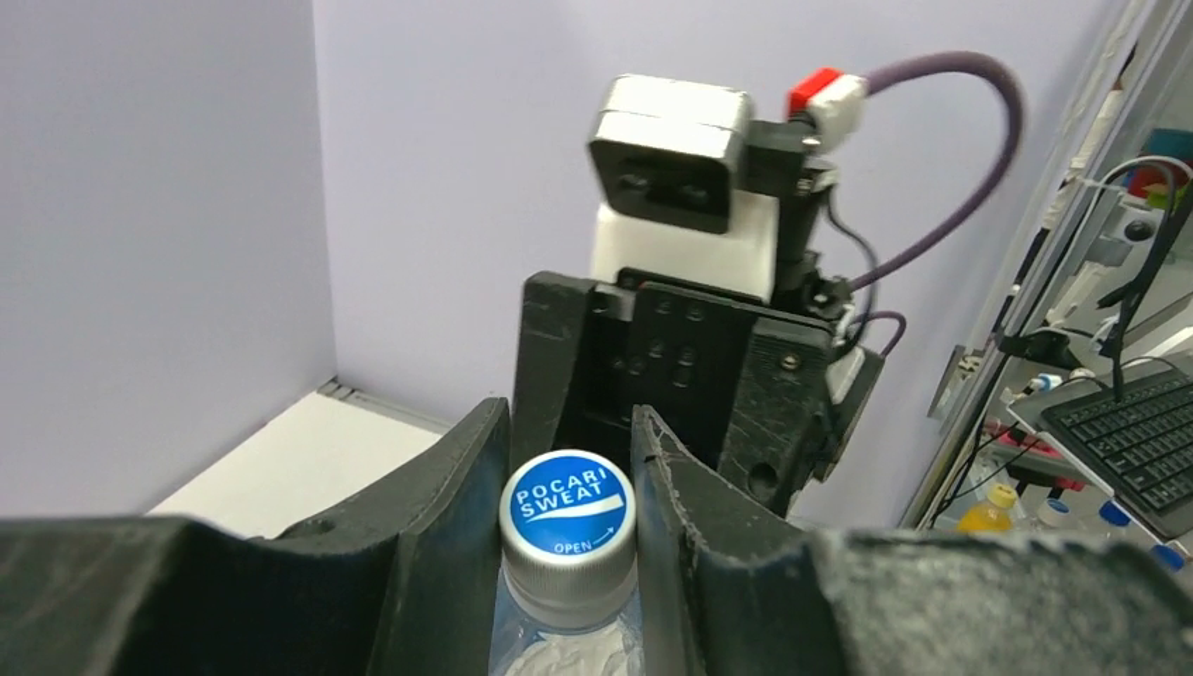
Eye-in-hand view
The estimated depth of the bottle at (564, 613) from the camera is 12.1 cm.
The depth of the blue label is 12.6 cm.
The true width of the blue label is 2.4 cm.
